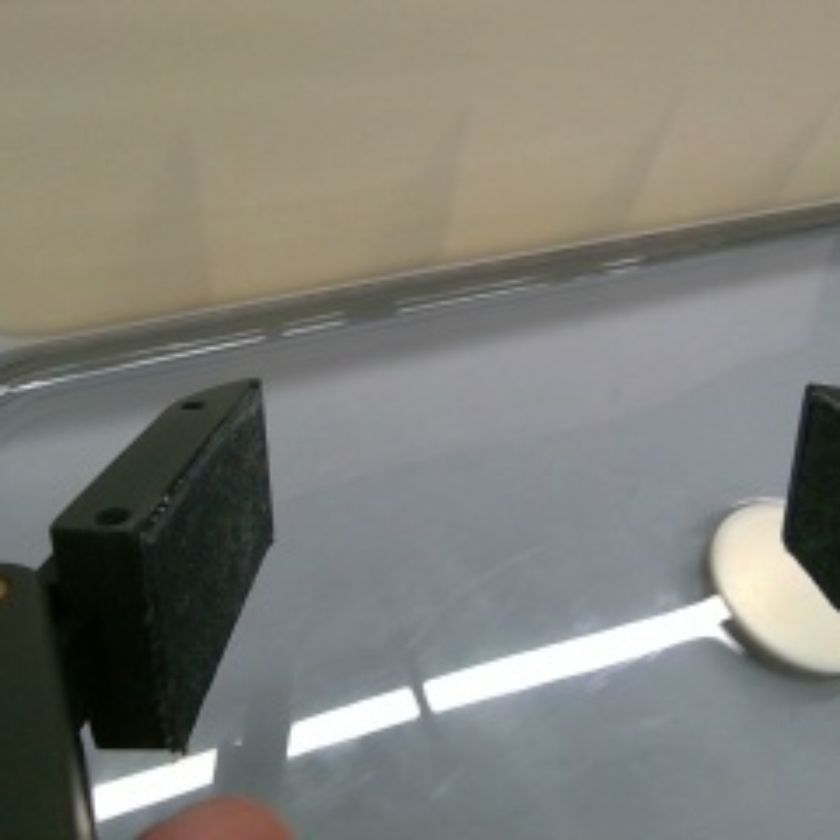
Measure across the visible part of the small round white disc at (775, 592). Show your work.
Actual size ≈ 3.3 cm
Edges: (731, 516), (822, 673)
Size in the image = √((822 - 731)² + (673 - 516)²) = 181 px
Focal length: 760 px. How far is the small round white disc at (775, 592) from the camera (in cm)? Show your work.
Distance = focal length · actual size / size in the image = 760 · 3.3 / 181 = 13.9 cm
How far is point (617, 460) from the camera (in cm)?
16.7
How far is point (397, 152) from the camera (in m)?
0.163
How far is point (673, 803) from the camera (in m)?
0.122
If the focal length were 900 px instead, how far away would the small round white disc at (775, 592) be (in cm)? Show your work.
Distance = focal length · actual size / size in the image = 900 · 3.3 / 181 = 16.4 cm
